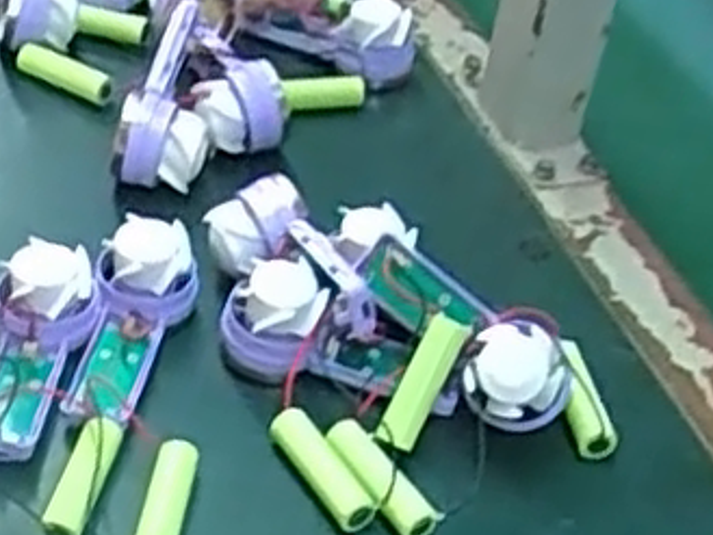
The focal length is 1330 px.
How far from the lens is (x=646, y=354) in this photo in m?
0.554

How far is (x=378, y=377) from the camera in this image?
0.511 m

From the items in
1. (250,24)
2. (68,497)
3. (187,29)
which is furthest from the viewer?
(250,24)

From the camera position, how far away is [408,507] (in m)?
0.453

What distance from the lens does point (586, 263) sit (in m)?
0.594

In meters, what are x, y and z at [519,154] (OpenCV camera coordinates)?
(0.078, -0.053, 0.650)

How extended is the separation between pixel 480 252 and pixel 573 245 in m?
0.041

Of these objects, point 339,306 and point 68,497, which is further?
point 339,306

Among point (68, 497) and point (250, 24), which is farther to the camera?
point (250, 24)

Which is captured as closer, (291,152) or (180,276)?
(180,276)

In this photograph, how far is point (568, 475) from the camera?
0.496 metres

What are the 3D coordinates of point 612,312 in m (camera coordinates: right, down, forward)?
(0.108, 0.020, 0.571)

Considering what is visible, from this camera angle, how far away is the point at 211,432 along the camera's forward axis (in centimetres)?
47.4

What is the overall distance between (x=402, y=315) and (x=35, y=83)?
0.263 m

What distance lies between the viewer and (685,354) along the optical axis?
0.553 metres

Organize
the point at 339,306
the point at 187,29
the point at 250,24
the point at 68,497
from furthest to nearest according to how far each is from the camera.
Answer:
the point at 250,24 > the point at 187,29 > the point at 339,306 > the point at 68,497

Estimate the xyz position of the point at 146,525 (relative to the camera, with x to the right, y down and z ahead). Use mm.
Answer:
(-71, 87, 442)

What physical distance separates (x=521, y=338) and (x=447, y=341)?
0.089ft

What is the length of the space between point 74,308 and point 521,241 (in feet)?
0.683

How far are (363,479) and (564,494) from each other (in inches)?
3.10

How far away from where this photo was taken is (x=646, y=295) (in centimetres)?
57.6

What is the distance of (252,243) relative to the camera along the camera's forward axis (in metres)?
0.542

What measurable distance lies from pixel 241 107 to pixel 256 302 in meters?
0.147
